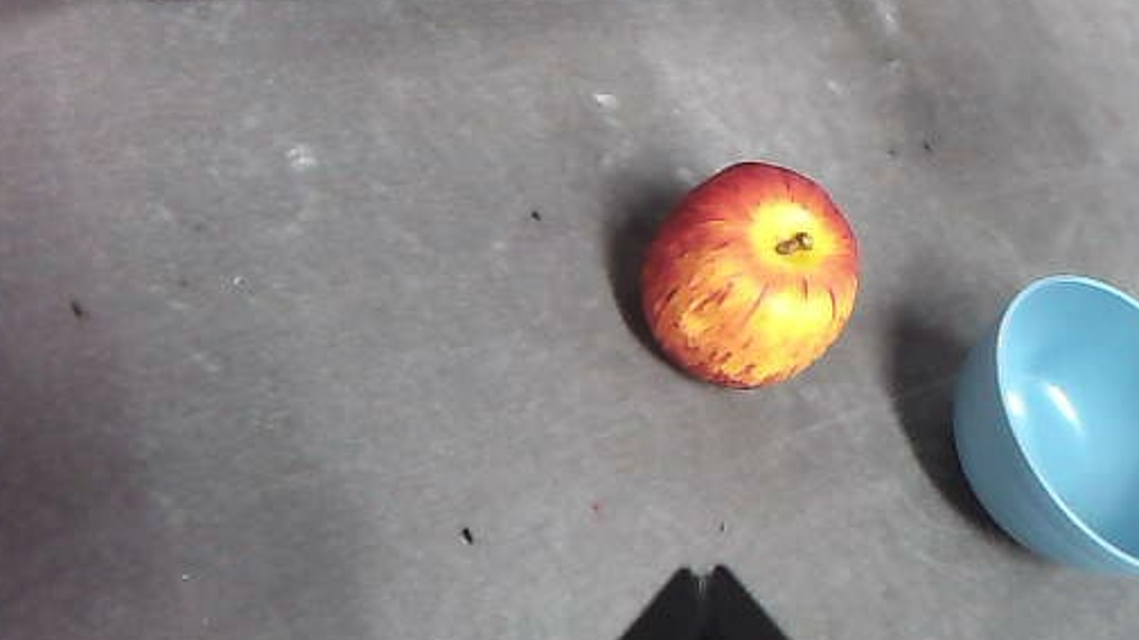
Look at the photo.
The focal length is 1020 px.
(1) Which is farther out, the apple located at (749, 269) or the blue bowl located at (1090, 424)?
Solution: The blue bowl.
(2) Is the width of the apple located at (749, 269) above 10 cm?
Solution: No.
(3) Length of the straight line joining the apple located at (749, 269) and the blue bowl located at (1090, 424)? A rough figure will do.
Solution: Approx. 20 cm.
